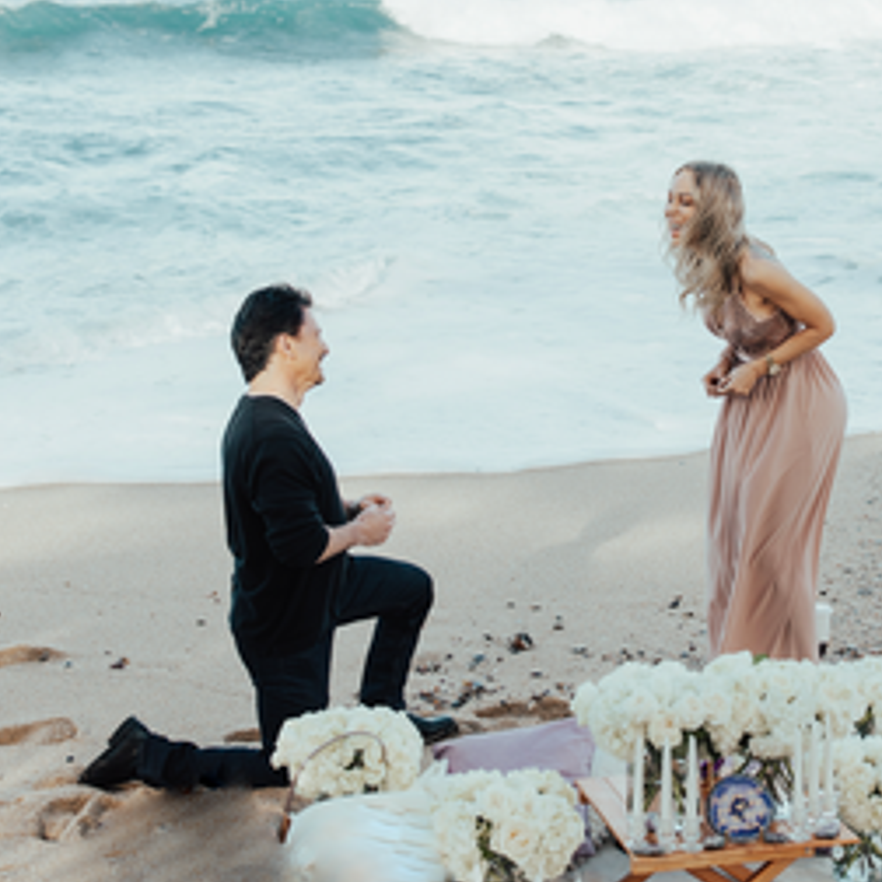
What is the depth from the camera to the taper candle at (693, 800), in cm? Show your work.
Opposite edges: (692, 736), (692, 851)
Actual span across the view ≈ 23.8 cm
Span in pixels = 851 - 736 = 115 px
Focal length ≈ 1510 px
Depth = focal length × actual span / span in pixels = 1510 × 23.8 / 115 = 312.5 cm
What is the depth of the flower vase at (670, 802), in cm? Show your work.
Opposite edges: (685, 735), (684, 850)
Actual span across the view ≈ 24.5 cm
Span in pixels = √((685 - 684)² + (850 - 735)²) = 115 px
Depth = focal length × actual span / span in pixels = 1510 × 24.5 / 115 = 321.7 cm
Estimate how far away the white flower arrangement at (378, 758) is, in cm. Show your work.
Opposite edges: (270, 758), (423, 743)
Actual span across the view ≈ 34.9 cm
Span in pixels = √((423 - 270)² + (758 - 743)²) = 154 px
Depth = focal length × actual span / span in pixels = 1510 × 34.9 / 154 = 342.2 cm
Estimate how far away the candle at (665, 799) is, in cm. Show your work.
Opposite edges: (664, 748), (666, 850)
Actual span across the view ≈ 21.2 cm
Span in pixels = √((666 - 664)² + (850 - 748)²) = 102 px
Depth = focal length × actual span / span in pixels = 1510 × 21.2 / 102 = 313.8 cm
